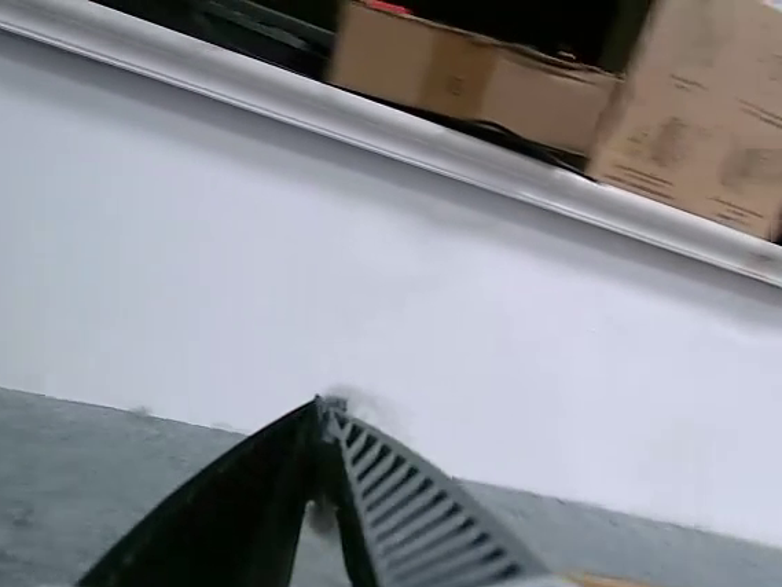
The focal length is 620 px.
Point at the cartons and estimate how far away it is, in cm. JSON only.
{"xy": [480, 76], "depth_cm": 42.8}
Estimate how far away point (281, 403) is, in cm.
48.2
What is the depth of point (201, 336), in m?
0.453
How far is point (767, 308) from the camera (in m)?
0.528
